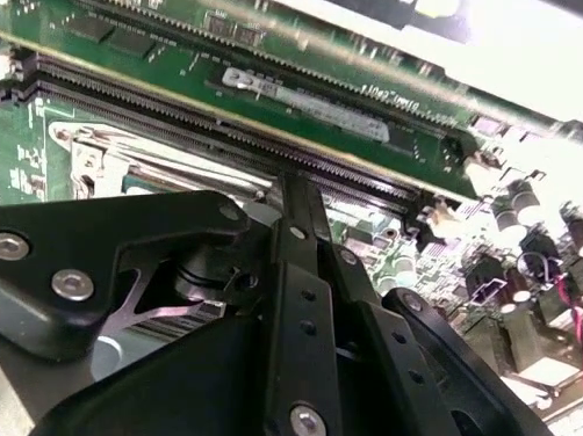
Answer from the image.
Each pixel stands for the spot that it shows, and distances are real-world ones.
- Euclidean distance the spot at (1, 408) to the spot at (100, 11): 0.11 m
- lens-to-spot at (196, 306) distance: 0.11 m
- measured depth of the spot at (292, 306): 0.08 m
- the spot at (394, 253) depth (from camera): 0.18 m
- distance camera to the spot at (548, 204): 0.16 m
